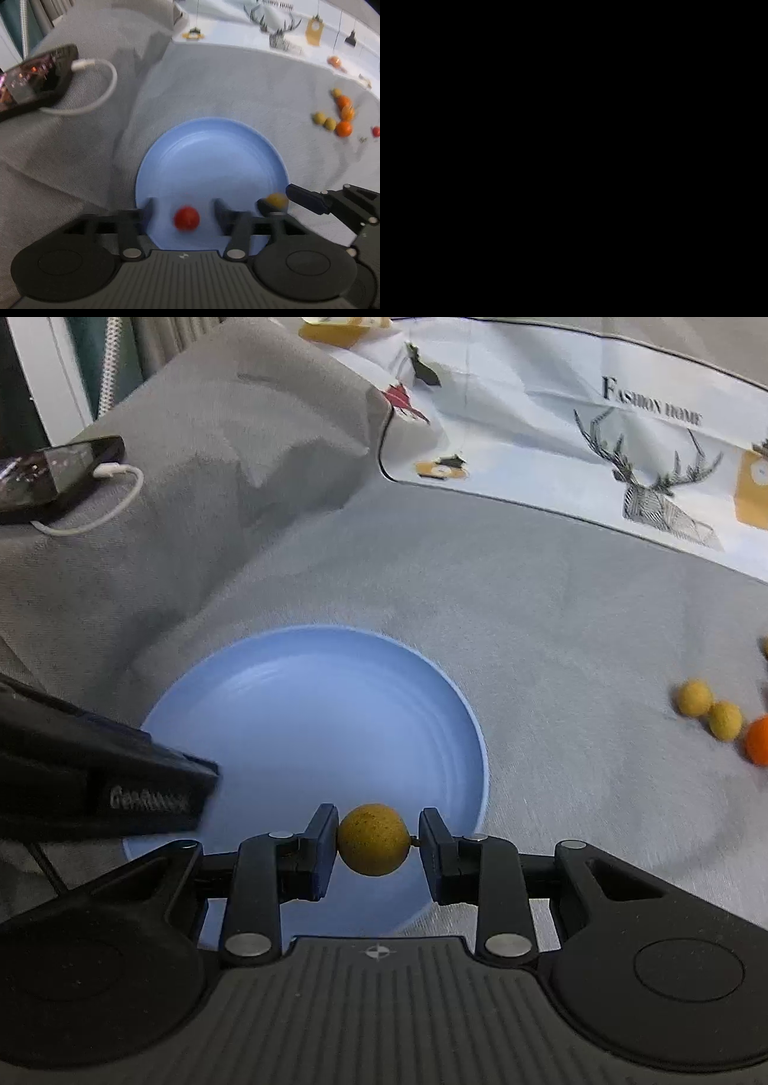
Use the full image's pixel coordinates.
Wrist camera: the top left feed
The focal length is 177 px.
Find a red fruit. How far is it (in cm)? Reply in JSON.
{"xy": [187, 218], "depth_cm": 19.2}
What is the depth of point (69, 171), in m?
0.122
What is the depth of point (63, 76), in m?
0.109
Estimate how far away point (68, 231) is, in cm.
6.9
